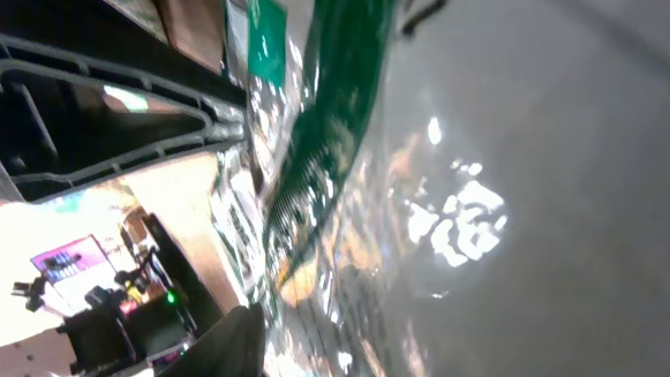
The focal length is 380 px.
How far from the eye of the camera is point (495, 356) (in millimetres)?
81

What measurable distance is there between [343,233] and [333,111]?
0.118ft

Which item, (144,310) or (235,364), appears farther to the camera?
(144,310)

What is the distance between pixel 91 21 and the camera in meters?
0.11

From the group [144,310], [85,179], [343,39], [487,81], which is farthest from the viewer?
[144,310]

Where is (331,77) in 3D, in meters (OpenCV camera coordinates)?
(-0.001, -0.026, 0.088)

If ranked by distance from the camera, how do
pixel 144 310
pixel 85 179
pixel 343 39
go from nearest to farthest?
pixel 343 39, pixel 85 179, pixel 144 310

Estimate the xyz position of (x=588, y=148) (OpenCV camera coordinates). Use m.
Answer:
(0.035, -0.006, 0.051)

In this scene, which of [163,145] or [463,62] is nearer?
[463,62]

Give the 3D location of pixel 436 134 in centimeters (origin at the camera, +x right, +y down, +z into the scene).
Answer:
(1.9, -1.0, 7.1)

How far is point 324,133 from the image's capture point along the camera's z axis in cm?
9.8

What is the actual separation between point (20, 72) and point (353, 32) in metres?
0.09

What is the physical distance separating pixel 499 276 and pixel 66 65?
0.12 meters

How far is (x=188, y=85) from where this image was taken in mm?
113

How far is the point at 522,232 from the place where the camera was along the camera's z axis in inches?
2.53

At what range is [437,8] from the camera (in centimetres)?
6.0

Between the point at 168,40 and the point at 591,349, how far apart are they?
0.19m

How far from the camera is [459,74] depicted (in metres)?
0.06

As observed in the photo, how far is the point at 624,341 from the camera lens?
0.190 ft

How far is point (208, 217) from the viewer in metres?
0.27

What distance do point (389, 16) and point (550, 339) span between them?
2.61 inches

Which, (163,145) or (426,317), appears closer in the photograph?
(426,317)

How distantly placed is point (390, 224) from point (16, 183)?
0.12 meters
